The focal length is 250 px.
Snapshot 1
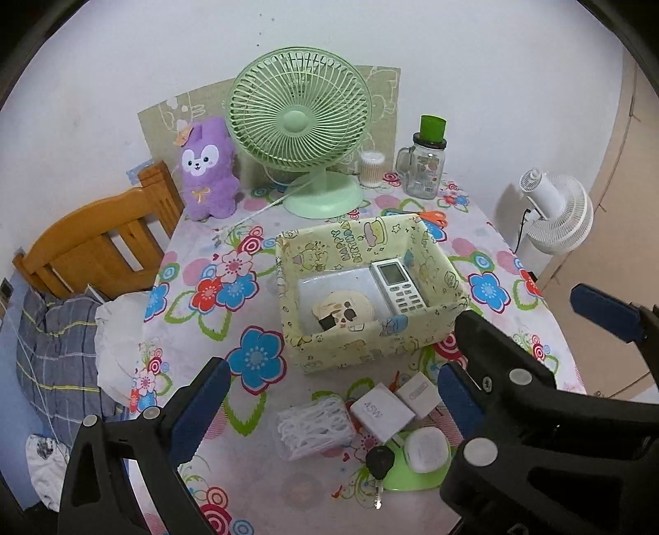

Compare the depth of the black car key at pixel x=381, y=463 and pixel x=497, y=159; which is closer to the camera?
black car key at pixel x=381, y=463
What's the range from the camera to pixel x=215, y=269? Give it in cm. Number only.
41.1
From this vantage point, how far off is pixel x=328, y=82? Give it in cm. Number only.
24.6
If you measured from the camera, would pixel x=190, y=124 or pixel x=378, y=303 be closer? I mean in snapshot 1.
pixel x=378, y=303
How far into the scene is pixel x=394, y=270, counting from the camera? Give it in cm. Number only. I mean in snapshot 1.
35.7
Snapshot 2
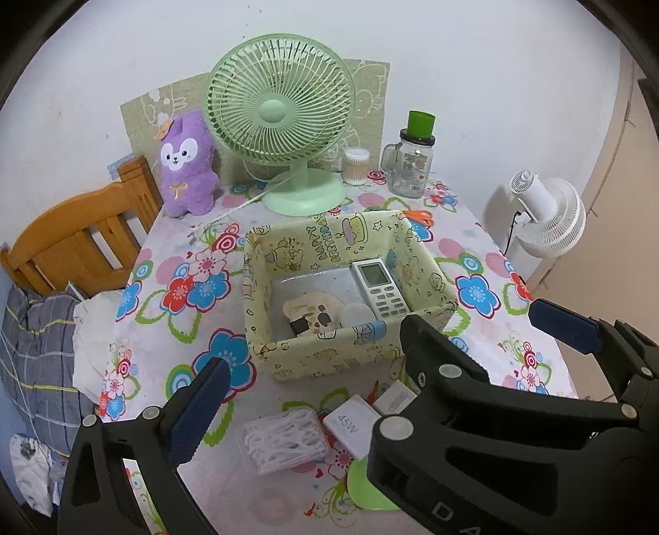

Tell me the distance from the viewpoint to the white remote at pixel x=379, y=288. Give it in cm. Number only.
31.6
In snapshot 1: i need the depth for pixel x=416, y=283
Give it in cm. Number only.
35.0
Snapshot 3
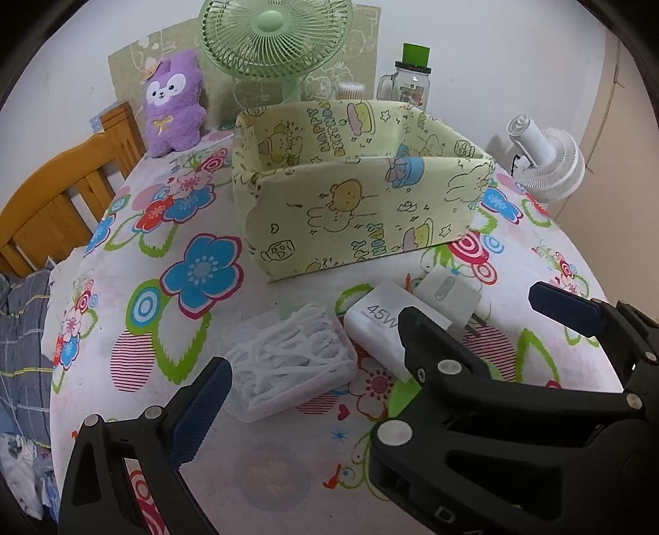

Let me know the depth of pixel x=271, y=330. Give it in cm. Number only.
15.6
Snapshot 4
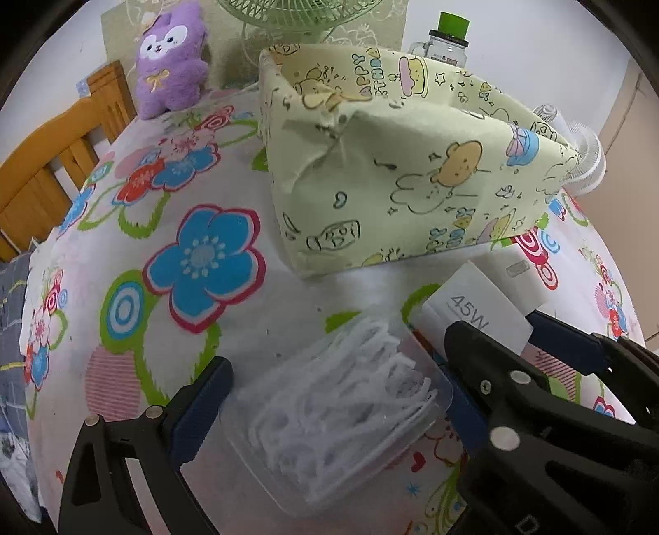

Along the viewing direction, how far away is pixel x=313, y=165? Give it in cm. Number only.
6.9
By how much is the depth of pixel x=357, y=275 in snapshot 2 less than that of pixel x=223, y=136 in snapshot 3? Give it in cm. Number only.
6.1
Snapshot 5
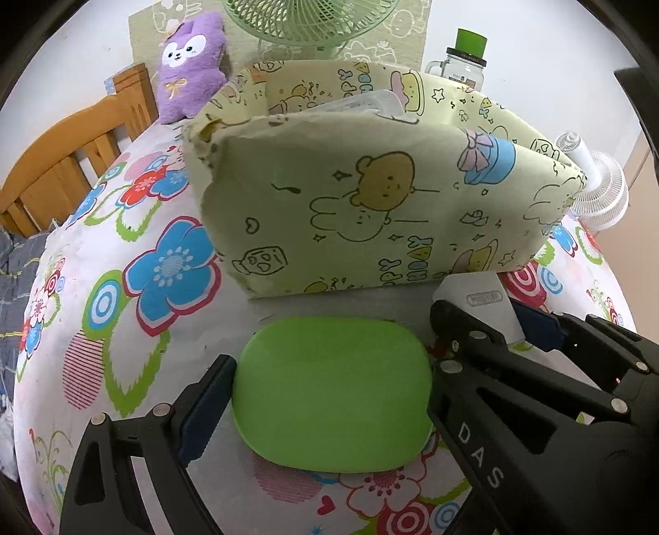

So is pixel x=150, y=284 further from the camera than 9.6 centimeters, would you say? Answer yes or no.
Yes.
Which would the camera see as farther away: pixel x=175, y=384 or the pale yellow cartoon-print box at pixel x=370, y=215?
pixel x=175, y=384
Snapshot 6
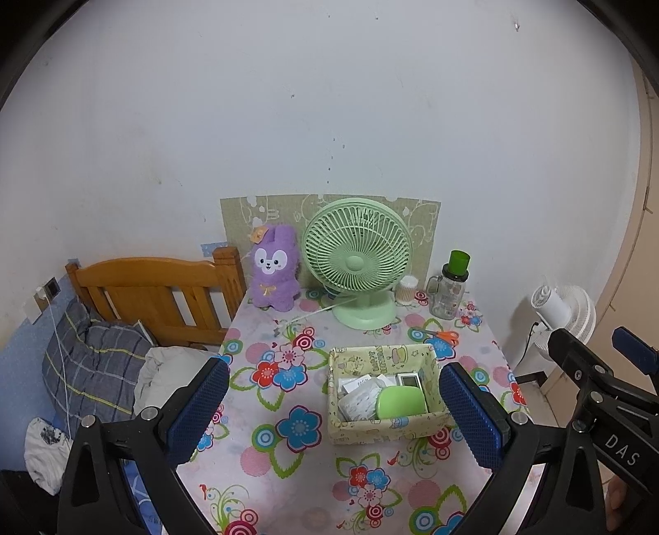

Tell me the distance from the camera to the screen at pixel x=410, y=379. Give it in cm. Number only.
46.3
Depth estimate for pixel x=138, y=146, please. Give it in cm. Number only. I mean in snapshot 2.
38.2
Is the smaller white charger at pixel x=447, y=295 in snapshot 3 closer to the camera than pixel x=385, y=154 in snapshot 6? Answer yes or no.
Yes.
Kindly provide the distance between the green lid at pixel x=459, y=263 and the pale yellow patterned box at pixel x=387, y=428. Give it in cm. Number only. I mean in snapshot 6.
41.8
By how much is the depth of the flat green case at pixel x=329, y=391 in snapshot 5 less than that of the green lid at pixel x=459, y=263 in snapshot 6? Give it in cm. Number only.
45.7
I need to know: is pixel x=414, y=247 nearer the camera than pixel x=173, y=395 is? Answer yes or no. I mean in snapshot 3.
No.
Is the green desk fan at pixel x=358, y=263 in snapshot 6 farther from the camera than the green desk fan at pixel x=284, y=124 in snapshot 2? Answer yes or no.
Yes.
